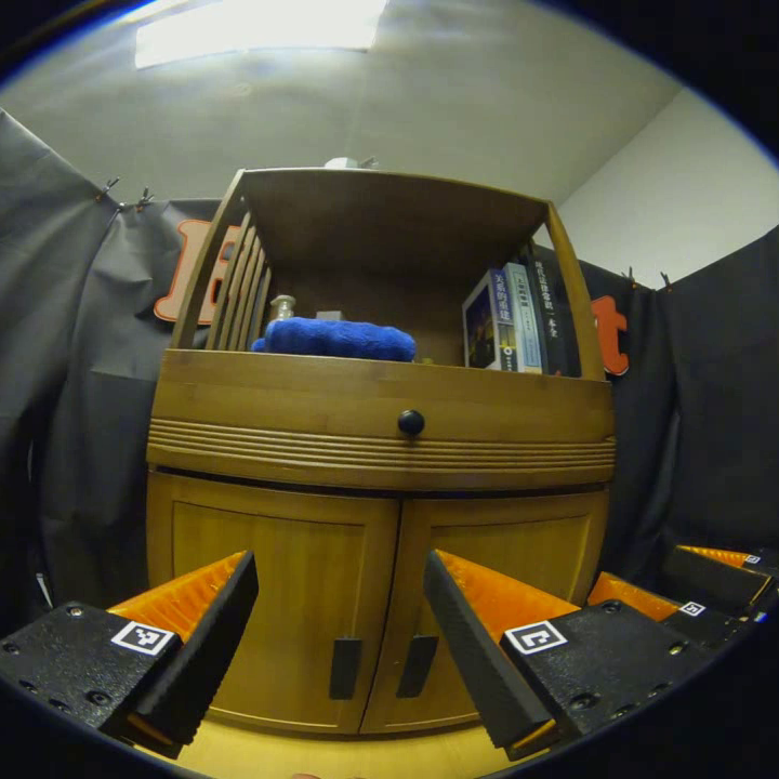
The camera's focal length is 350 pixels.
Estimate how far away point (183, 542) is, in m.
0.304
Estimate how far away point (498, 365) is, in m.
0.476
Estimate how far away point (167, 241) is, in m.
0.742
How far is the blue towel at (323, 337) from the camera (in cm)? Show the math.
Physical size ≈ 17.2 cm
Endpoints: (265, 333), (415, 344)
Size in the image = √((415 - 265)² + (344 - 333)²) = 150 px
Distance = focal length · physical size / size in the image = 350 · 17.2 / 150 = 40.1 cm
